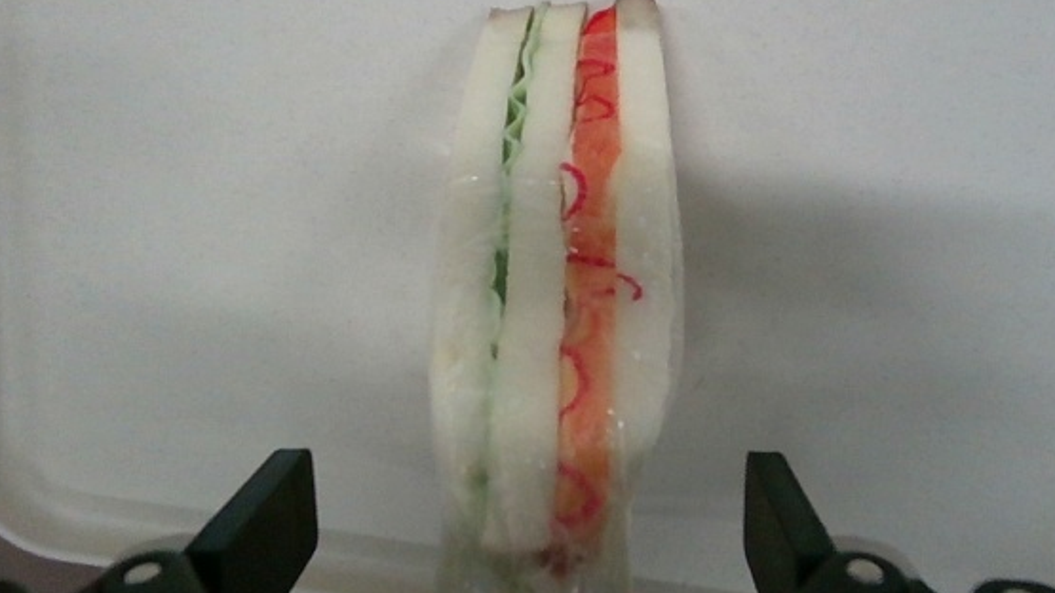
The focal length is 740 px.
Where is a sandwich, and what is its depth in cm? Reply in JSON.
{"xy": [556, 291], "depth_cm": 15.0}
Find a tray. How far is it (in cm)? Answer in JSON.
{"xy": [926, 46], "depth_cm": 20.3}
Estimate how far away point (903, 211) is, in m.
0.214
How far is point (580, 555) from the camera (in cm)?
13.1
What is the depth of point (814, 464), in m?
0.236
